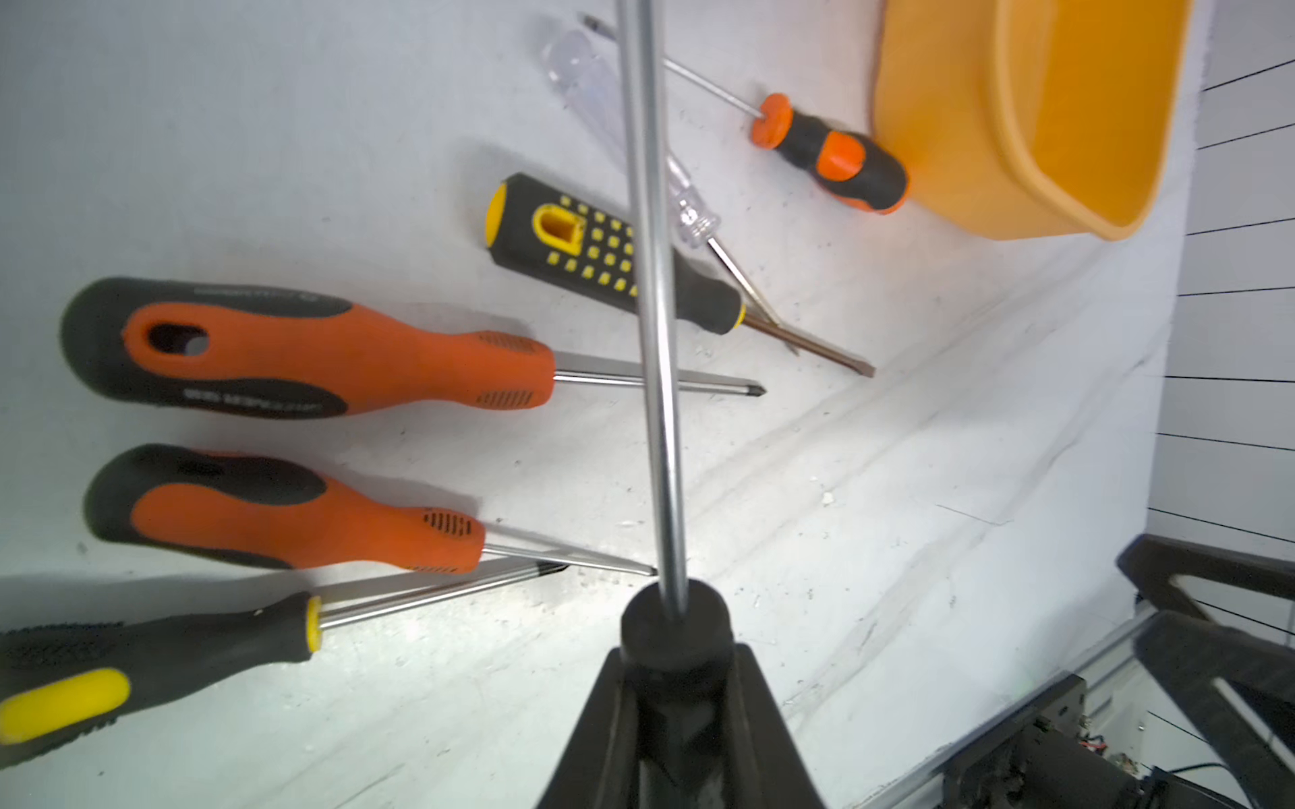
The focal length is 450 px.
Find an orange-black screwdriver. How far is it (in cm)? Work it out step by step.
Pixel: (267, 352)
Endpoints: (344, 413), (357, 304)
Span in the image = √((357 − 344)² + (413 − 304)²) = 110 px
Real span ≈ 2.6 cm
Distance from the camera = focal length × real span / span in the image = 450 × 2.6 / 110 = 10.6 cm
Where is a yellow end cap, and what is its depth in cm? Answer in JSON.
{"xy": [501, 195], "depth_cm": 12.5}
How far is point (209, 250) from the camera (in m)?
0.114
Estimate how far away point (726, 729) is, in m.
0.074
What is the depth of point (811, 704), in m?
0.248
